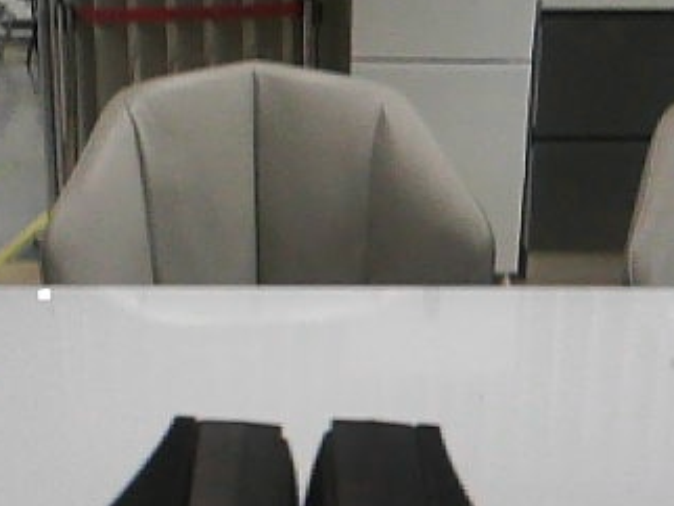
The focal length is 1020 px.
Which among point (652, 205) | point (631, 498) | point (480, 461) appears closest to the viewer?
point (631, 498)

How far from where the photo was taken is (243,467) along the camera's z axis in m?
0.103

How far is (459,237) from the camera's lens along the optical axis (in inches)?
43.49

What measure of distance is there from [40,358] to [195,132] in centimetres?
48.2

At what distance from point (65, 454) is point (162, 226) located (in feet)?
1.875

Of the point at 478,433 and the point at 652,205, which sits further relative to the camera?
the point at 652,205

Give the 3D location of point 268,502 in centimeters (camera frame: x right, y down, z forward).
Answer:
(-0.7, 2.4, 9.8)

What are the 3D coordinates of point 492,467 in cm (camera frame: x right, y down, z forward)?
(8.9, 12.3, 58.9)

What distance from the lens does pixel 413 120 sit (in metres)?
1.188

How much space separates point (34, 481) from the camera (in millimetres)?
564

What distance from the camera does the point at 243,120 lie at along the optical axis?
1195 millimetres

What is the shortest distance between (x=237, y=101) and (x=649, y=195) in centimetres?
46.9

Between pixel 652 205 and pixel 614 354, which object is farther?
pixel 652 205

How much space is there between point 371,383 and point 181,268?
19.65 inches

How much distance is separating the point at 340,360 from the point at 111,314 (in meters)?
0.210

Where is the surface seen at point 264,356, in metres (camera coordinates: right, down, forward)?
(-0.053, 0.076, 0.753)

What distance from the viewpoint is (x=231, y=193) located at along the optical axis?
118.4cm

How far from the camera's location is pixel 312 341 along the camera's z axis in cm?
78.3

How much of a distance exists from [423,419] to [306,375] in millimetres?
106

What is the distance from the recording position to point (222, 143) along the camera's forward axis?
1.182 m

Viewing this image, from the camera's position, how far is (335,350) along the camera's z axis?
76.4cm

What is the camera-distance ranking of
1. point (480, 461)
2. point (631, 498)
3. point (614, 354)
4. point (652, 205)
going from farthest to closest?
point (652, 205)
point (614, 354)
point (480, 461)
point (631, 498)
